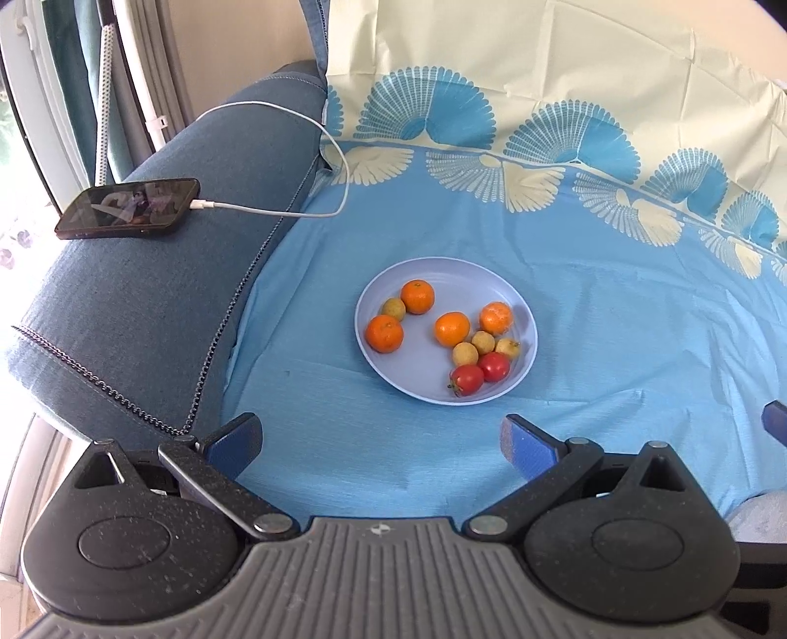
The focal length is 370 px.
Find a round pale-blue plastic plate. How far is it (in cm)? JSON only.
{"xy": [497, 280], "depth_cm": 41.6}
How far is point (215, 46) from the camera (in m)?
0.644
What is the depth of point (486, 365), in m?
0.346
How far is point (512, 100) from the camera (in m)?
0.529
